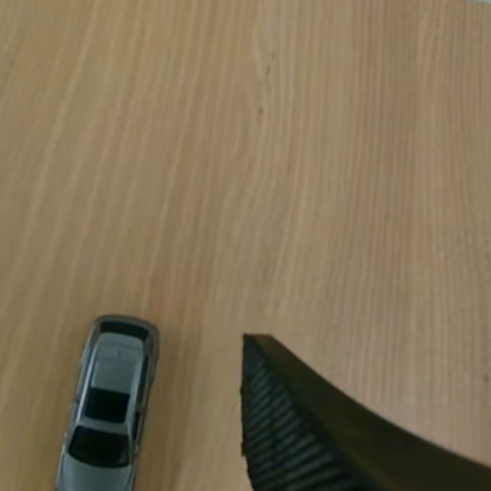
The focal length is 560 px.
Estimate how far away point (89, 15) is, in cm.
26.4
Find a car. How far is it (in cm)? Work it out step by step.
Position in the image: (100, 445)
Edges: (70, 410), (143, 424)
Apparent size = √((143 − 70)² + (424 − 410)²) = 74 px
True size ≈ 2.5 cm
Distance from the camera = focal length × true size ÷ apparent size = 560 × 2.5 ÷ 74 = 18.9 cm
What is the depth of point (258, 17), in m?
0.272
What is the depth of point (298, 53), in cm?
26.7
